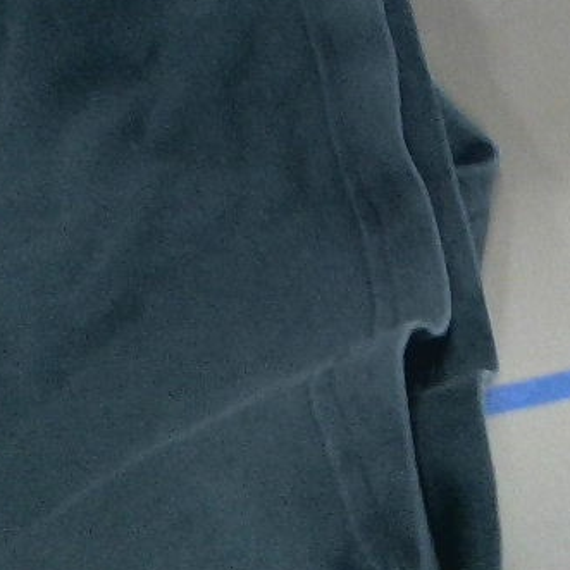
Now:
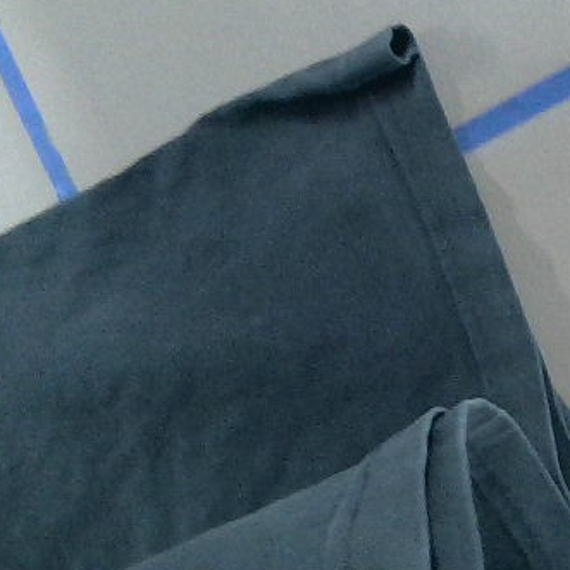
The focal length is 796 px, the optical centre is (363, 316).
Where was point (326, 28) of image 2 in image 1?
out of view
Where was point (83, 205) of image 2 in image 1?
out of view
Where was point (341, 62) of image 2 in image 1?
out of view
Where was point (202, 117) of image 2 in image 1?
out of view
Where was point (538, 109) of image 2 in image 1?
out of view
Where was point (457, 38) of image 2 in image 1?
out of view
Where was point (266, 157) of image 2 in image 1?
out of view
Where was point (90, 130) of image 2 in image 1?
out of view
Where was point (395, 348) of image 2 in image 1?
out of view
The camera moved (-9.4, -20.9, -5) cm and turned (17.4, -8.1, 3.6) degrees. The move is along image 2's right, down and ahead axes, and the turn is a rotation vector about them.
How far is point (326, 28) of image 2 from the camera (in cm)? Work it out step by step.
Same point in image 1: out of view, so can't triangulate
Depth by eye ≈ 29.3 cm
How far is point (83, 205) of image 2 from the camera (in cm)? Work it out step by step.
Same point in image 1: out of view, so can't triangulate
Depth by eye ≈ 32.6 cm
